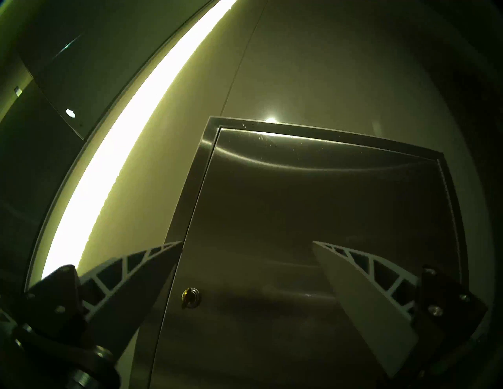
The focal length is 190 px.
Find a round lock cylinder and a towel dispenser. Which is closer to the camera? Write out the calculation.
Round lock cylinder: at (193, 298), depth ≈ 20.3 cm
Towel dispenser: at (298, 216), depth ≈ 24.2 cm
Depths: 20.3 < 24.2
Closer: round lock cylinder
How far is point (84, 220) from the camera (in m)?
0.255
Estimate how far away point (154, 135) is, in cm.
32.2
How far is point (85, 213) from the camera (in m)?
0.259
